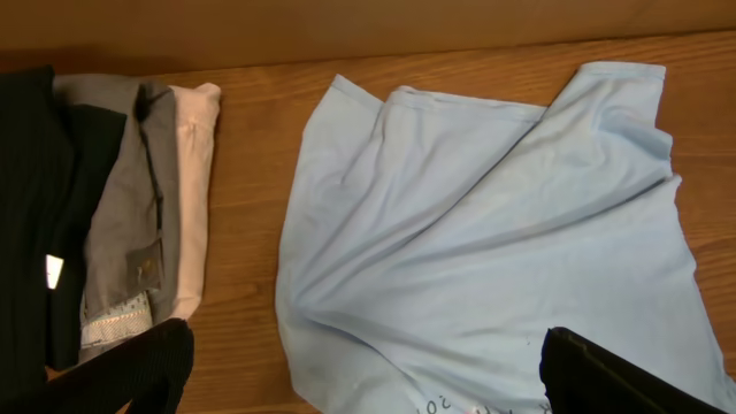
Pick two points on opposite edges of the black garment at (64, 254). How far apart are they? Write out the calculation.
Actual span ≈ 19.5 cm
Edge pixels: (46, 349), (94, 107)
Span in pixels = √((94 - 46)² + (349 - 107)²) = 247 px
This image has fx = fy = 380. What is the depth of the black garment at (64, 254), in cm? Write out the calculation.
Distance = focal length · actual span / span in pixels = 380 · 19.5 / 247 = 30.0 cm
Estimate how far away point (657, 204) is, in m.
0.426
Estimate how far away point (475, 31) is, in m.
0.416
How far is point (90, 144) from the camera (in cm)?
29.1
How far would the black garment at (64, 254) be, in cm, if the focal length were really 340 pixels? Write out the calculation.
Distance = focal length · actual span / span in pixels = 340 · 19.5 / 247 = 26.8 cm
